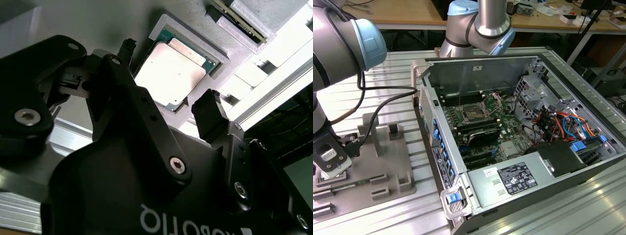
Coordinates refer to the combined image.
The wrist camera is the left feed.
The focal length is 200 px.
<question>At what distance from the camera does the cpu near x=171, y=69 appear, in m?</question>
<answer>0.140 m</answer>
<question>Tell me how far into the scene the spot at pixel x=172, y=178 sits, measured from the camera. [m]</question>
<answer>0.064 m</answer>
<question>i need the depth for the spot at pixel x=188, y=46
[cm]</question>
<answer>13.1 cm</answer>
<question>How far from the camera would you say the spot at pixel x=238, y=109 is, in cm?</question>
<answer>18.9 cm</answer>
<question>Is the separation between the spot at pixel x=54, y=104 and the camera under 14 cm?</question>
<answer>yep</answer>
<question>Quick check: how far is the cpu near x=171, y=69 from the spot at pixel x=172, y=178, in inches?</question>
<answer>3.7 in</answer>
